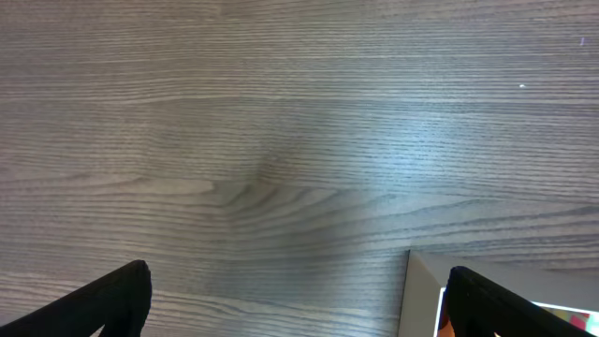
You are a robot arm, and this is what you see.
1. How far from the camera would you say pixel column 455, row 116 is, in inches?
Depth: 11.5 in.
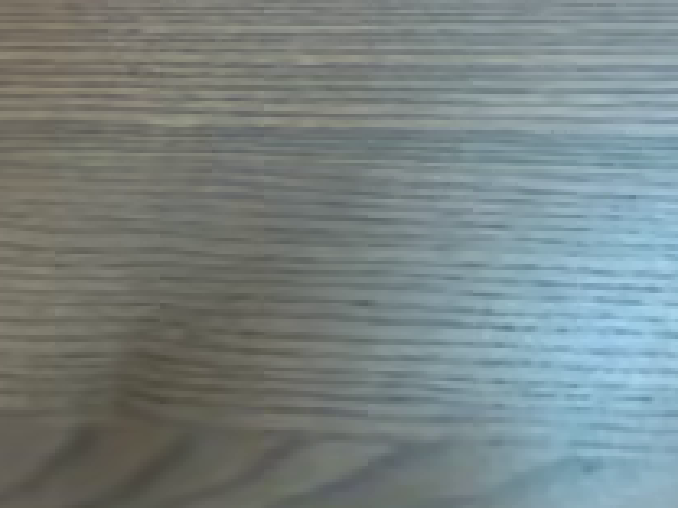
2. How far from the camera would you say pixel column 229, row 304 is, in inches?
Depth: 12.2 in.
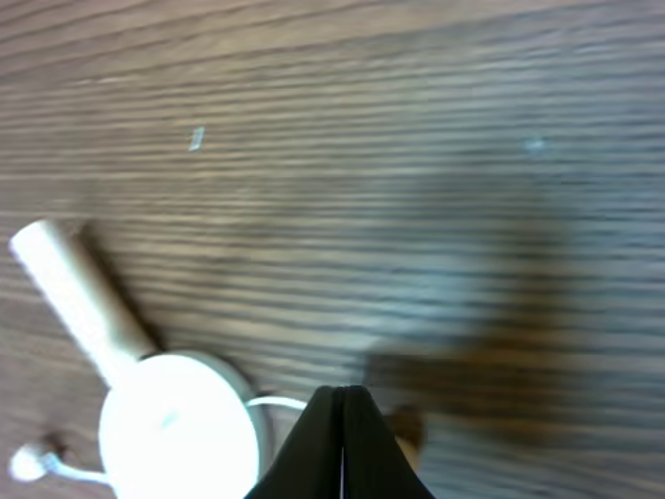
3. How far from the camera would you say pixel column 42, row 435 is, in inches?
Depth: 6.1 in.
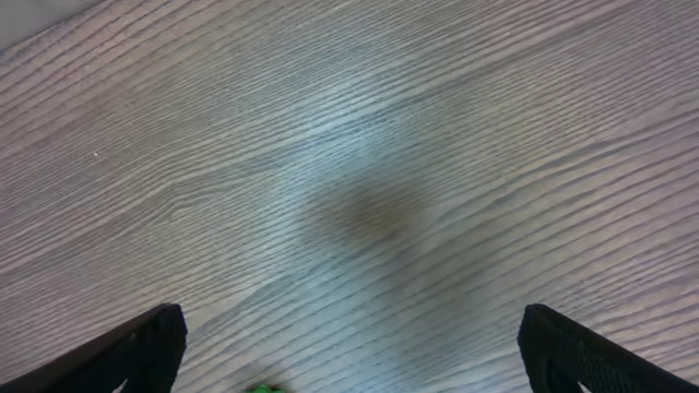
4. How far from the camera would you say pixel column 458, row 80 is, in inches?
Depth: 10.3 in.
